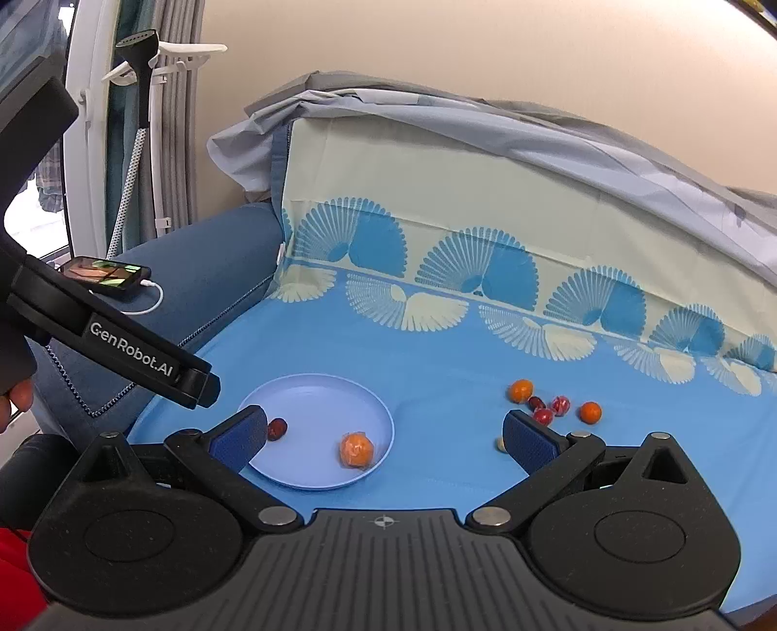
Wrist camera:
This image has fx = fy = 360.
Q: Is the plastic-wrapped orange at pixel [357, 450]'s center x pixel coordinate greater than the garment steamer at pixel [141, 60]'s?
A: yes
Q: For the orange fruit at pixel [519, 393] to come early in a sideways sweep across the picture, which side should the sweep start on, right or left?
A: right
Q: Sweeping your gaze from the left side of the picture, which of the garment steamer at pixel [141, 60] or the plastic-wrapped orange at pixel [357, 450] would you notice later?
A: the plastic-wrapped orange
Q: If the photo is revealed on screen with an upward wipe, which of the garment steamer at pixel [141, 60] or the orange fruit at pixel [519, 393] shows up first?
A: the orange fruit
